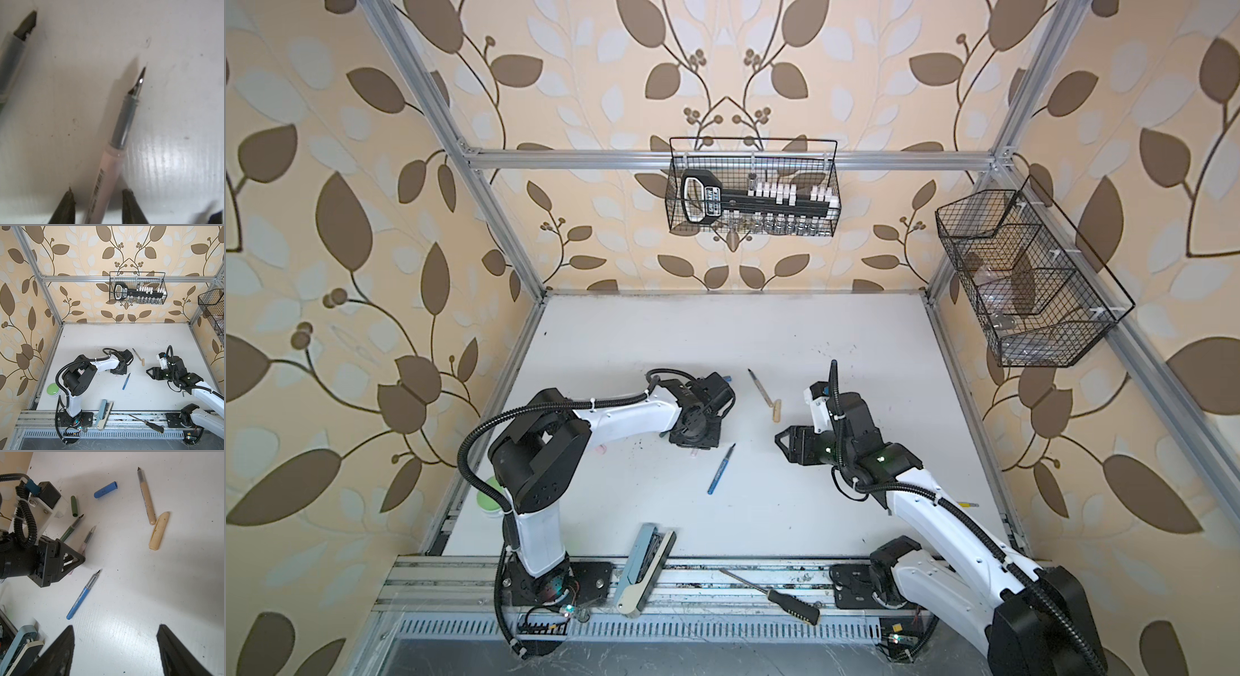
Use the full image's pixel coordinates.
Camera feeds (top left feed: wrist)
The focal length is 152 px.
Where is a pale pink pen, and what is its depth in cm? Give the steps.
Position in the image: (107, 174)
Edge pixels: (102, 156), (123, 162)
Size in the image = sqrt((123 - 102)^2 + (162 - 156)^2) = 22 px
Real size ≈ 1.2 cm
Distance from the camera = focal length * real size / size in the image = 152 * 1.2 / 22 = 8.3 cm
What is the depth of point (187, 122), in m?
0.083
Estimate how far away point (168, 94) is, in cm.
8.0
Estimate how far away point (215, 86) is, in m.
0.078
